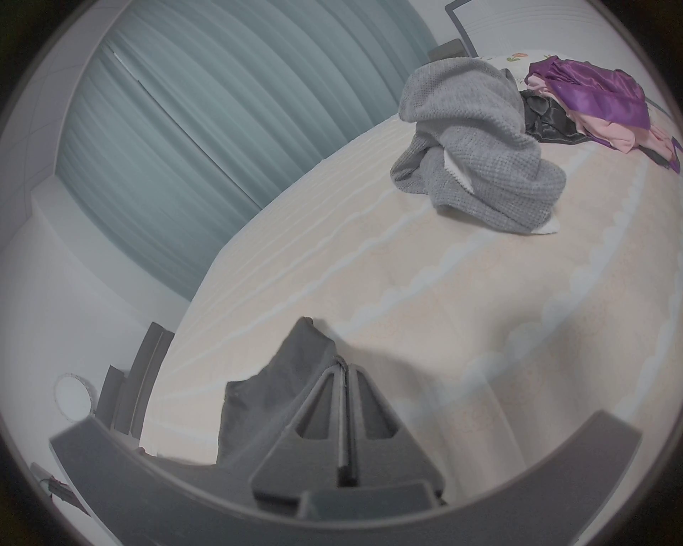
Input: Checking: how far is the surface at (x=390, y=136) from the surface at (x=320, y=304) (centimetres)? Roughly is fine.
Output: 53 centimetres
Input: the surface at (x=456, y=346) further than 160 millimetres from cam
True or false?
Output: false
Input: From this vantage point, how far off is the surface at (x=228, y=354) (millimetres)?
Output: 238 millimetres
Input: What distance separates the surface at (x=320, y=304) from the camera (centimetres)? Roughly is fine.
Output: 19 centimetres
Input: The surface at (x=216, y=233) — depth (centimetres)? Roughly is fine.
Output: 138 centimetres
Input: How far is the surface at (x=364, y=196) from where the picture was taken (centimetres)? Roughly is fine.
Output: 28 centimetres
